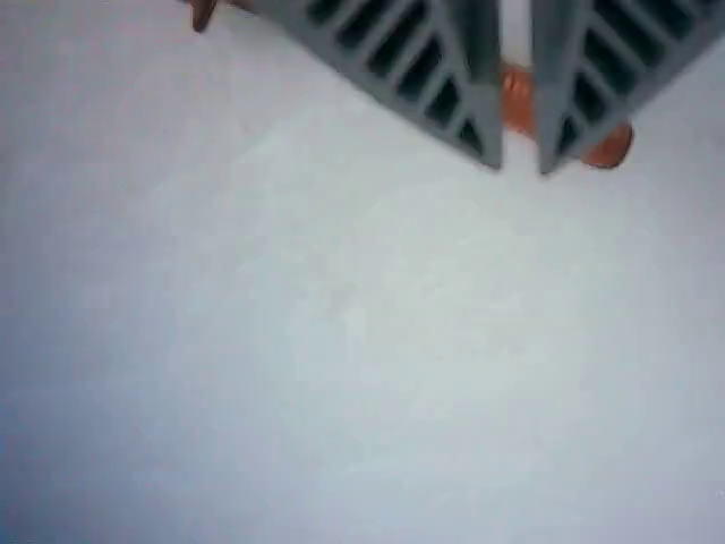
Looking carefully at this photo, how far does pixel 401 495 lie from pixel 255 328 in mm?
72

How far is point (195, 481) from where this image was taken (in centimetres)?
15.7

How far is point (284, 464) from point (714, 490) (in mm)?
134

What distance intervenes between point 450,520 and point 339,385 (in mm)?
52

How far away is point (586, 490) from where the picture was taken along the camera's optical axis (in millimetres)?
158

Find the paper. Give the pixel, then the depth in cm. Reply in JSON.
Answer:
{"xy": [341, 363], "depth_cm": 17.4}

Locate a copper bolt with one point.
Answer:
[611, 146]

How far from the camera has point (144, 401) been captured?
0.547ft

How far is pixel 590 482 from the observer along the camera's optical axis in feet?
0.52

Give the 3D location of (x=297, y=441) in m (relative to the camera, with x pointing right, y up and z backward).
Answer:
(-0.017, -0.055, -0.163)

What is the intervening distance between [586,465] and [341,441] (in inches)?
3.02

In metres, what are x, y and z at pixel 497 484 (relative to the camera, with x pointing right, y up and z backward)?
(0.045, -0.067, -0.158)

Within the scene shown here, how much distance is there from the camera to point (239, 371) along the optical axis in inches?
6.77

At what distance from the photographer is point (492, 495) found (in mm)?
157

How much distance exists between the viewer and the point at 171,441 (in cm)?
16.2

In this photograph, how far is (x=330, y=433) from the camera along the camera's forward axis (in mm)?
164
